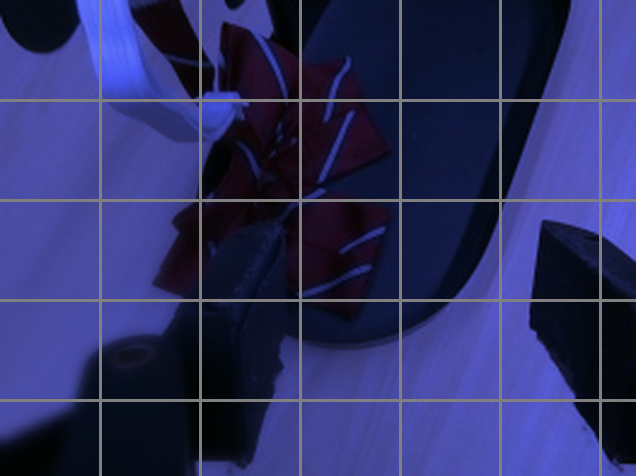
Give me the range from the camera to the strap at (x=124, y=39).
~0.112m
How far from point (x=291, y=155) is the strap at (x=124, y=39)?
~0.160m
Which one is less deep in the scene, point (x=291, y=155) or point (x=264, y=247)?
Point (x=264, y=247)
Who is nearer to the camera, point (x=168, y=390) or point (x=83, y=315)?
Point (x=168, y=390)
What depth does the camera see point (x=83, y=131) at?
~0.332m
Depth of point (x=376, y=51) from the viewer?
~0.319m
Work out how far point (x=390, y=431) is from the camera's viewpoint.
~0.259m
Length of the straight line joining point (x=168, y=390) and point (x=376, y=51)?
~0.293m
